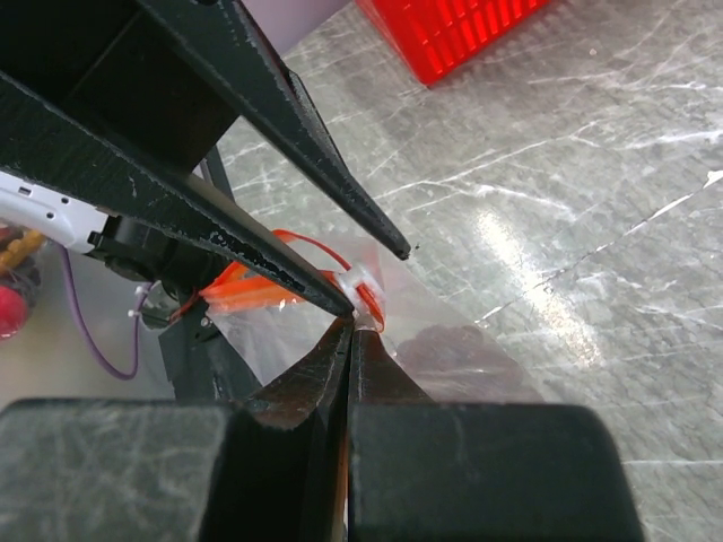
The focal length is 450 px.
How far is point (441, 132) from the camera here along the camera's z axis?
486mm

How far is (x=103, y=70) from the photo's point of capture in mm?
105

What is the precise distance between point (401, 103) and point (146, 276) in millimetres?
347

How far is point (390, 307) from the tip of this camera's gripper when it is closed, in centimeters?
28.4

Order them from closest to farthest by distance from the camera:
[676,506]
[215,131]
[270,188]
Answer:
[215,131]
[676,506]
[270,188]

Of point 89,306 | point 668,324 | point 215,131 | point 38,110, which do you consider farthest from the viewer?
point 89,306

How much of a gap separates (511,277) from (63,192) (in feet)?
1.178

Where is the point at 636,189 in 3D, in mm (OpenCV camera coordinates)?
(229, -68, 379)

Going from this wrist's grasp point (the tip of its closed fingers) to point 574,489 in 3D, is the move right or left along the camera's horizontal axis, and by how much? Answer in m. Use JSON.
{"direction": "right", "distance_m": 0.019}

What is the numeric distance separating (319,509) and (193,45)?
9.3 centimetres

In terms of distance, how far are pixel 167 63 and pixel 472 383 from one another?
333mm

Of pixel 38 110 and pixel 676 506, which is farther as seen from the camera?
pixel 676 506

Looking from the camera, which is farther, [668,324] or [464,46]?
[464,46]

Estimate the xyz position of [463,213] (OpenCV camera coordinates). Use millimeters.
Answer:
(93, -54, 439)

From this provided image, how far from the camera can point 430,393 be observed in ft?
1.267

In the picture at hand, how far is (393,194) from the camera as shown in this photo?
48.4cm

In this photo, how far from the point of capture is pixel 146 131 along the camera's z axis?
0.121 metres

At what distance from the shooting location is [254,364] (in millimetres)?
470

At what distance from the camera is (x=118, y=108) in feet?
0.363

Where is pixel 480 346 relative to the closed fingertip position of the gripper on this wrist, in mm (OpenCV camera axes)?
(102, 49, 238)

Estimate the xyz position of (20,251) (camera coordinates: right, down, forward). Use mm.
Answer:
(-522, -26, 657)

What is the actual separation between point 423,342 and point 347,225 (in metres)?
0.163

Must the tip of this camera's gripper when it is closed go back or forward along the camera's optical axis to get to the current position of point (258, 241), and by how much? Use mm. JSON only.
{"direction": "back", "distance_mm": 35}

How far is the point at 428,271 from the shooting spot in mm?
434

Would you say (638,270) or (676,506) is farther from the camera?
(638,270)

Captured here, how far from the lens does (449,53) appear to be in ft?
1.562

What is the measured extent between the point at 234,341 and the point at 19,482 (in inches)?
18.66
